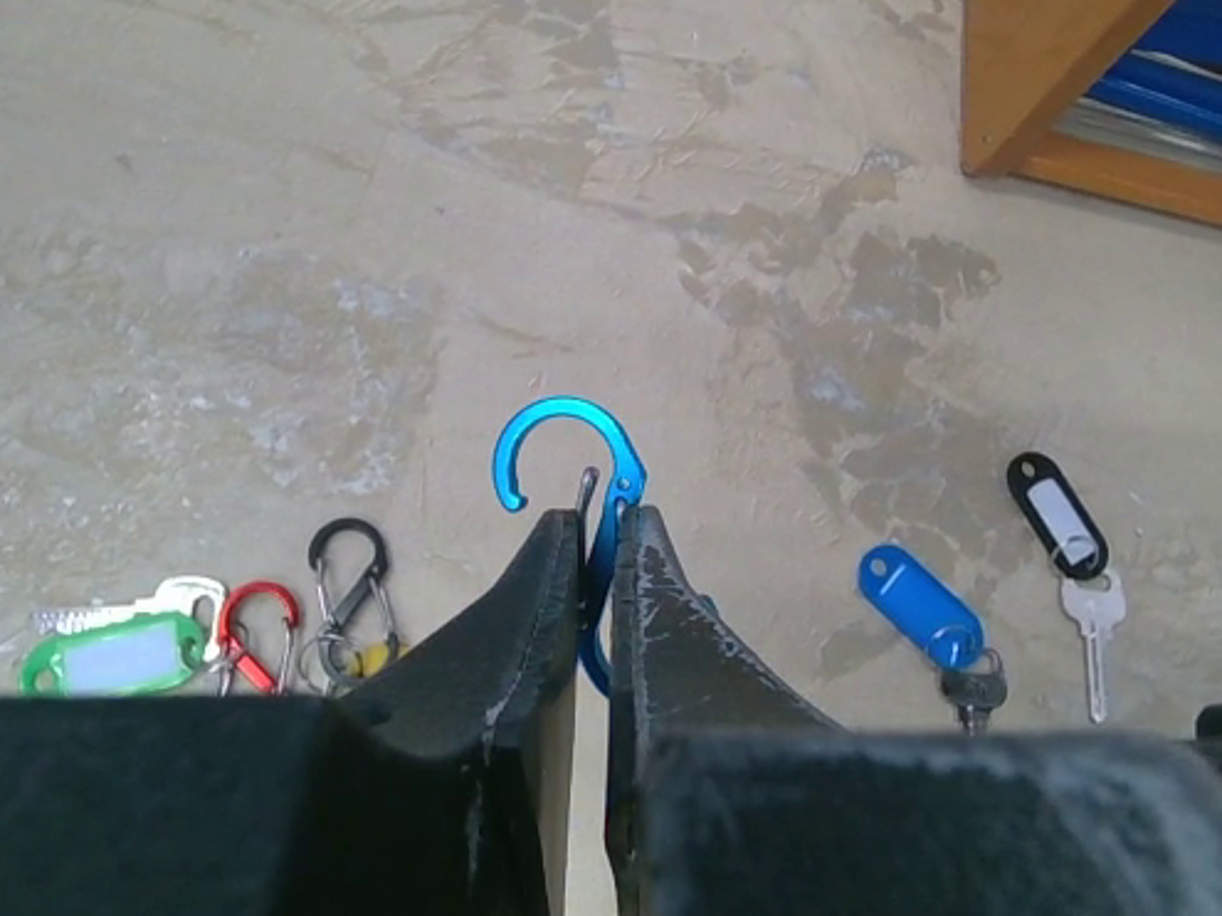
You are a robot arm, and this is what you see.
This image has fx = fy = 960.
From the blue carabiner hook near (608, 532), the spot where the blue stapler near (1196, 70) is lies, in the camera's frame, 23 cm right, 15 cm up and 27 cm forward.
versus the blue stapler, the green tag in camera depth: closer
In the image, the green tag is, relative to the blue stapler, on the left.
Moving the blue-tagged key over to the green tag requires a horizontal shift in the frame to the left.
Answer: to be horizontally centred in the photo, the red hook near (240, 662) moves right.
